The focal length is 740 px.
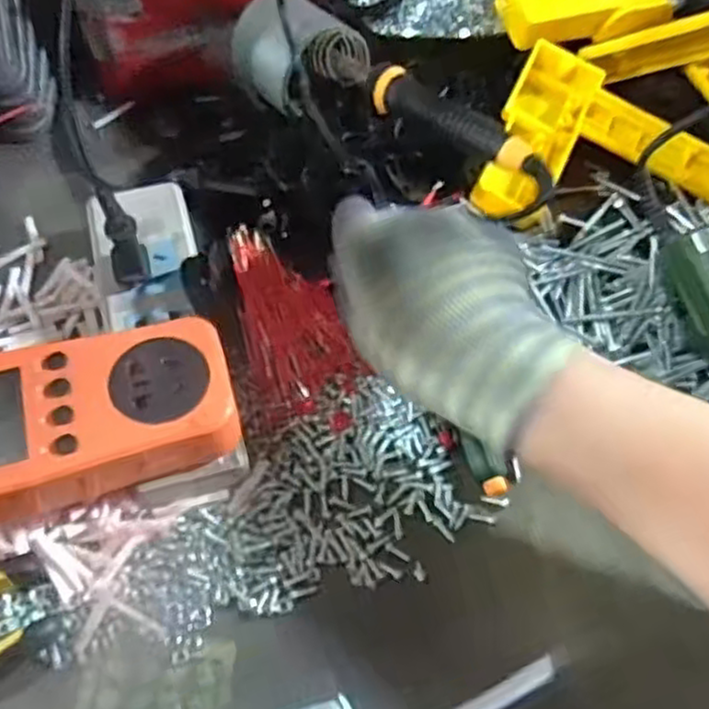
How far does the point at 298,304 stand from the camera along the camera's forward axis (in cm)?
38.3

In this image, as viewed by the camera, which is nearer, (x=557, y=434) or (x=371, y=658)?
(x=557, y=434)

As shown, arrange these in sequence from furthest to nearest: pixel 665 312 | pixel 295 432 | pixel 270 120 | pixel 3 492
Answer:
pixel 270 120, pixel 665 312, pixel 295 432, pixel 3 492

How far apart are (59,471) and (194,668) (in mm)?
101

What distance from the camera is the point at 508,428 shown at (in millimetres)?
294

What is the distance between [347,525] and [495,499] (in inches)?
2.90

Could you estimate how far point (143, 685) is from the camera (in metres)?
0.307

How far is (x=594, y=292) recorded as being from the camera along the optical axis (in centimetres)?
41.5

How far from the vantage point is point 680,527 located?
0.270 metres

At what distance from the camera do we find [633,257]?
1.403 feet

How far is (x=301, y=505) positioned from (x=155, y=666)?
91 millimetres

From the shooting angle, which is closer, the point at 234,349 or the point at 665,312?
the point at 234,349

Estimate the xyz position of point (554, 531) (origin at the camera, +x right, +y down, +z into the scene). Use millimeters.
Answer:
(97, 85, 352)

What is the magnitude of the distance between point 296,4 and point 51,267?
202mm

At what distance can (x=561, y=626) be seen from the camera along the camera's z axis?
1.088ft

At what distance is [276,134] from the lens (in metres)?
0.468

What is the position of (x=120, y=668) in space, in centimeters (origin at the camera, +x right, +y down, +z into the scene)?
(-9.8, 13.1, 31.1)

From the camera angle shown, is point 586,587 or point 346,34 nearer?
point 586,587

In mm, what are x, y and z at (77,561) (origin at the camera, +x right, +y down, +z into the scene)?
(-120, 90, 322)

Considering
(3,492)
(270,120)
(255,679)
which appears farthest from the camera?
(270,120)

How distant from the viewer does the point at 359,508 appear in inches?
13.95

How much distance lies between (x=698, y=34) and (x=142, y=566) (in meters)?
0.445

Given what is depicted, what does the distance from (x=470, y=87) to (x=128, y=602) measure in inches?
14.17
